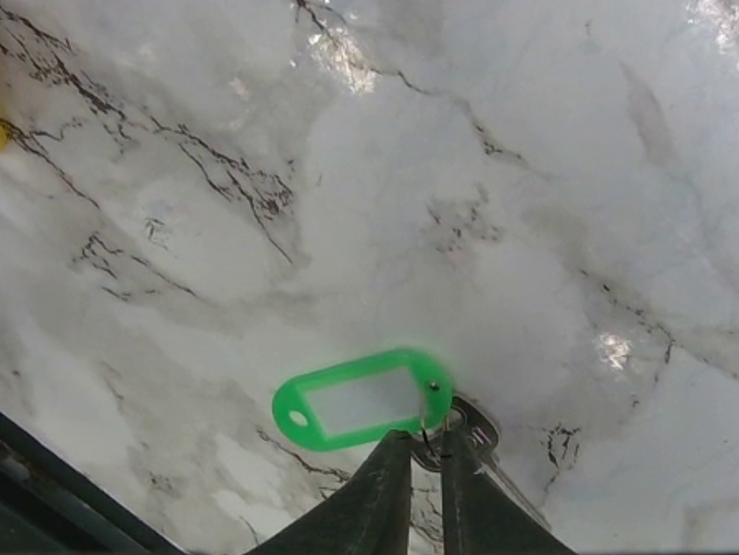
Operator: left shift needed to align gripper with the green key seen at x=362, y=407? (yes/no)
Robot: Yes
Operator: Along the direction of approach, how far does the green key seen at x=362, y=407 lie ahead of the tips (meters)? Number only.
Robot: 0.016
